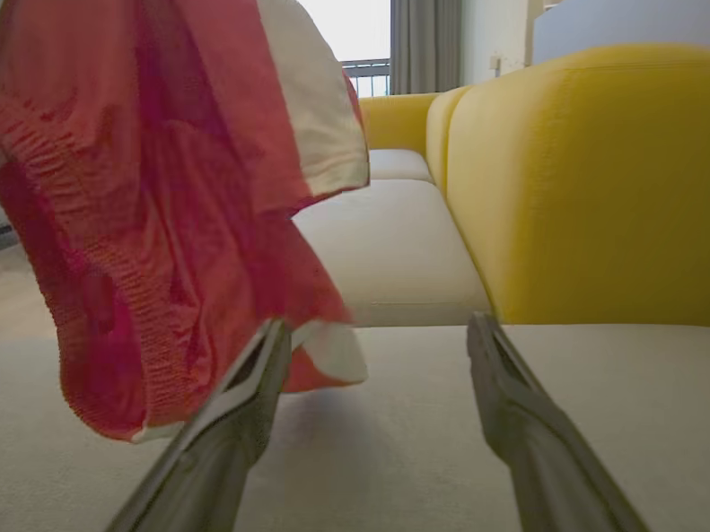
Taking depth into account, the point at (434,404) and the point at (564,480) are 0.310 m apart.
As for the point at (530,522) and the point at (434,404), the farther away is the point at (434,404).
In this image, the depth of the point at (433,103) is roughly 2.396 m.
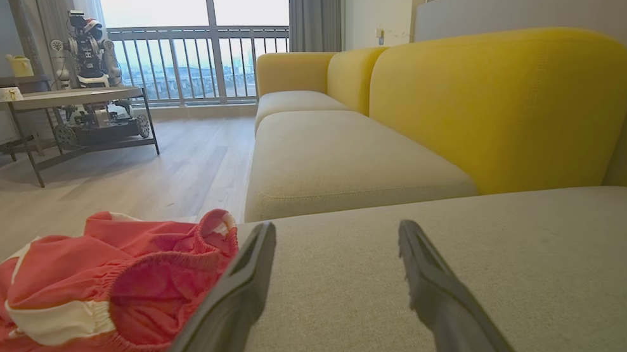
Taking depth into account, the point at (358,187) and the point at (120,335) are 0.565 m apart.
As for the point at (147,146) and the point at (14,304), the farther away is the point at (147,146).
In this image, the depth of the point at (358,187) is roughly 0.712 m.
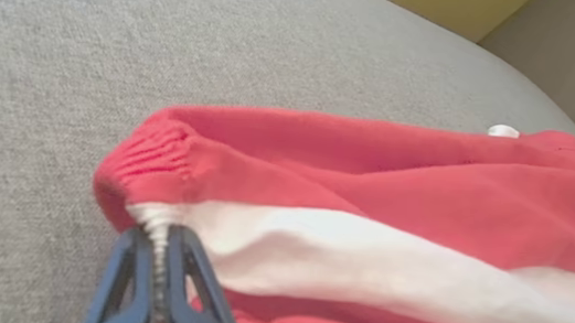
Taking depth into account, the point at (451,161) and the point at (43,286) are 0.142 m apart.
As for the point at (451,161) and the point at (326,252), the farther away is the point at (451,161).
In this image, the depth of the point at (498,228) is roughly 0.188 m.
